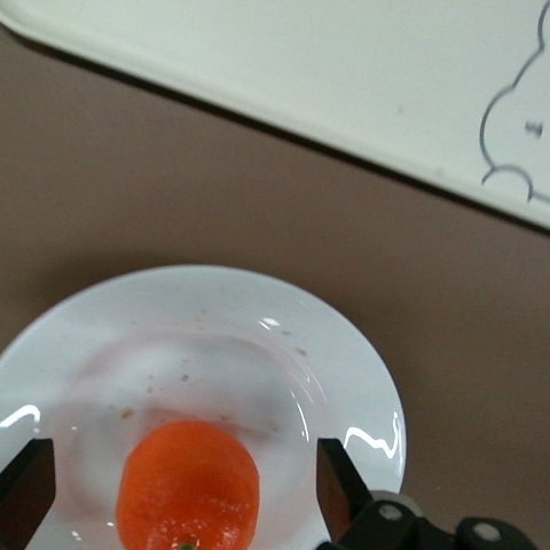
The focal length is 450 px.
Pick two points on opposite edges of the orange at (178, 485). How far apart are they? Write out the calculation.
True span ≈ 7.2 cm
Edges: (120, 485), (259, 485)
Span in pixels = 259 - 120 = 139 px
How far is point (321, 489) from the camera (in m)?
0.142
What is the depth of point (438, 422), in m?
0.275
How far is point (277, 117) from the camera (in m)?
0.217
